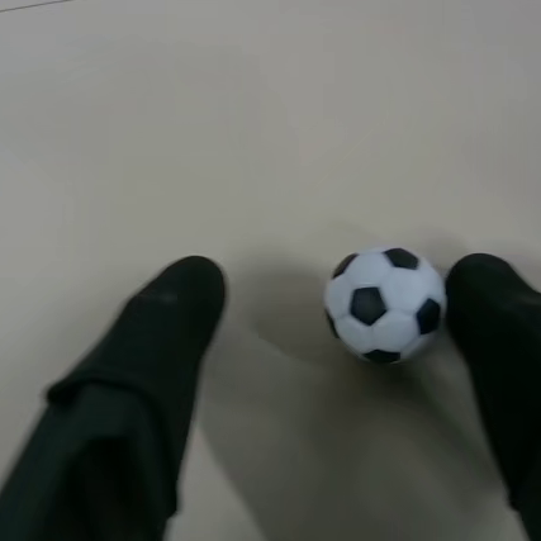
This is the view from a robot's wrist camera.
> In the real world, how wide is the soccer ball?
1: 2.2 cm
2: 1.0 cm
1
